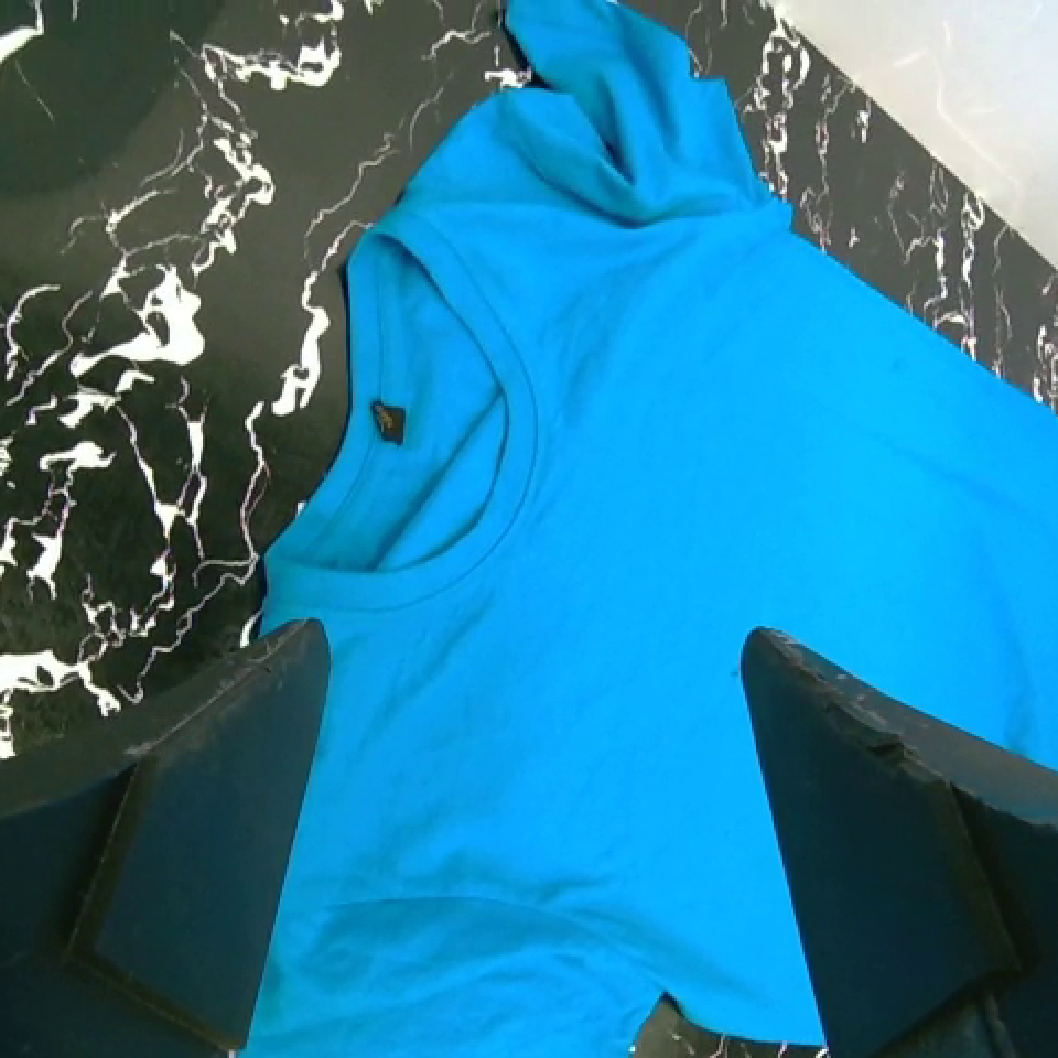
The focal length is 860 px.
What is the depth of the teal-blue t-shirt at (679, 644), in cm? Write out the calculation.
Real span ~ 48.9 cm
Endpoints: (667, 993), (699, 81)
Apparent span = sqrt((699 - 667)**2 + (993 - 81)**2) = 913 px
Depth = focal length * real span / apparent span = 860 * 48.9 / 913 = 46.1 cm
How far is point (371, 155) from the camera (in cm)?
39.5
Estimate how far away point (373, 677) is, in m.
0.347
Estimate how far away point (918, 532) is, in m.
0.561
